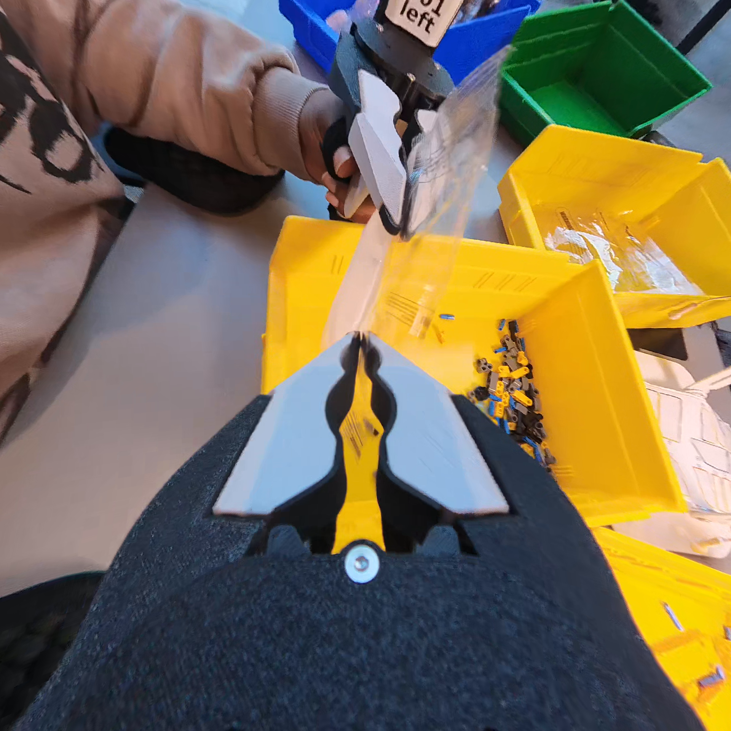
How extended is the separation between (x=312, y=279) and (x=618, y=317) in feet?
0.866

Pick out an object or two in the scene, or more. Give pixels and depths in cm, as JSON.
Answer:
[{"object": "blue bin", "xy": [474, 43], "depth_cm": 39.9}, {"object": "green bin", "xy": [593, 79], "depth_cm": 56.7}, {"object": "bag", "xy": [399, 284], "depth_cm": 14.5}]

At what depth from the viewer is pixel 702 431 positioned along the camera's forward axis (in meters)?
0.350

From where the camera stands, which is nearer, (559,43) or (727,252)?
(727,252)

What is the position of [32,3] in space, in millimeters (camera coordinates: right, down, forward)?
(-240, -261, 221)

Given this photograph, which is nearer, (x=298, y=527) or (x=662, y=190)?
(x=298, y=527)

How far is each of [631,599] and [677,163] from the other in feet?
1.705

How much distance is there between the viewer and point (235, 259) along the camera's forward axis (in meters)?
0.307

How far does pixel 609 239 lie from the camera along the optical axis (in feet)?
1.346

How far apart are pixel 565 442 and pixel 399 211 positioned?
0.281 metres

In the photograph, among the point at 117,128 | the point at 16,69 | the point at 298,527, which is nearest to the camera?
the point at 298,527

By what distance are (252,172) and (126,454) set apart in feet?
0.936

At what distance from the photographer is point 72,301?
0.785 ft

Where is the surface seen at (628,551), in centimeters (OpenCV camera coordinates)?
(17.8, 12.7, 20.8)

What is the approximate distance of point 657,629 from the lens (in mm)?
286

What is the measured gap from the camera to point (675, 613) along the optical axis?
29.4 centimetres

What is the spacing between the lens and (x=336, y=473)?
71 millimetres

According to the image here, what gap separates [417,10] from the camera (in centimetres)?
19.0
